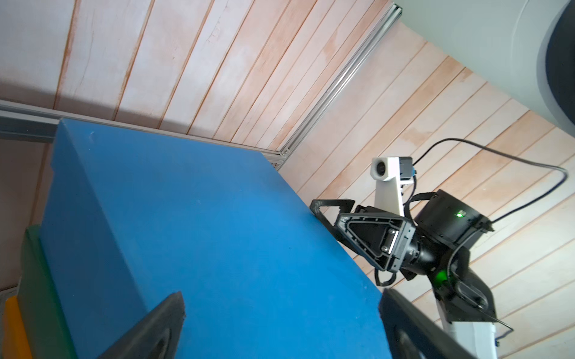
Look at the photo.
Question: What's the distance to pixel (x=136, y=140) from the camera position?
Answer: 17.8 centimeters

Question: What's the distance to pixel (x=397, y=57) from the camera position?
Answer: 66.5 centimeters

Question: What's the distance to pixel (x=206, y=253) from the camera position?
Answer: 14.3 centimeters

